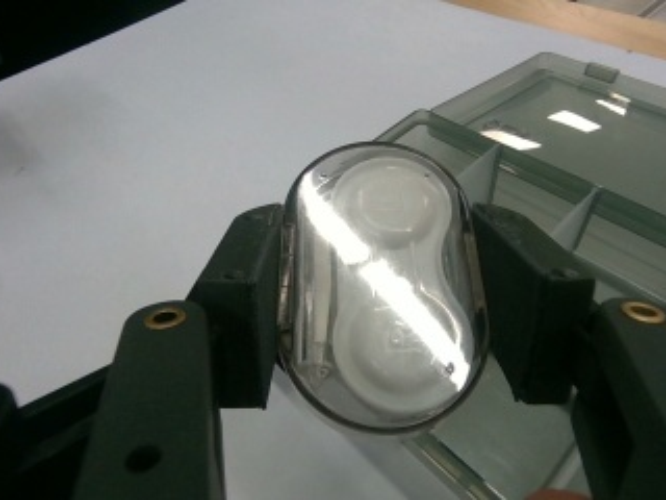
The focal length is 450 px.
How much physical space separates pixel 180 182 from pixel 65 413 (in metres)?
0.241

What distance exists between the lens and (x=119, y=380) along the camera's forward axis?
60 mm

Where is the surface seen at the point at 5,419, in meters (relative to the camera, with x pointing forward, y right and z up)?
(0.057, -0.041, -0.021)

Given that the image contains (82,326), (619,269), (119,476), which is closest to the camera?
(119,476)

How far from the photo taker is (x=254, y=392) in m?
0.080

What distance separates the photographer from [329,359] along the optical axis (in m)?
0.088

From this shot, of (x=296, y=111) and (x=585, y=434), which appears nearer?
(x=585, y=434)

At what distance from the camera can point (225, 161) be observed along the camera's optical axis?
0.299 m

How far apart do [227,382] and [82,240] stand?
0.230 metres

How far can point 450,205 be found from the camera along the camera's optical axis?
95 millimetres

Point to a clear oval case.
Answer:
(381, 284)

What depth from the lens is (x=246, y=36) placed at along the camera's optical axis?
41.5cm

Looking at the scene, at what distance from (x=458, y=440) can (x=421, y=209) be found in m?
0.117

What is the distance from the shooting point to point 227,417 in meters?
0.189

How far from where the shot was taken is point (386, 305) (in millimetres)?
90

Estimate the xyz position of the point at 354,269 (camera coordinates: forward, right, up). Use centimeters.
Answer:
(9.3, 0.5, -0.4)

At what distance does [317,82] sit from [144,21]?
0.241 metres

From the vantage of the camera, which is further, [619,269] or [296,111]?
[296,111]
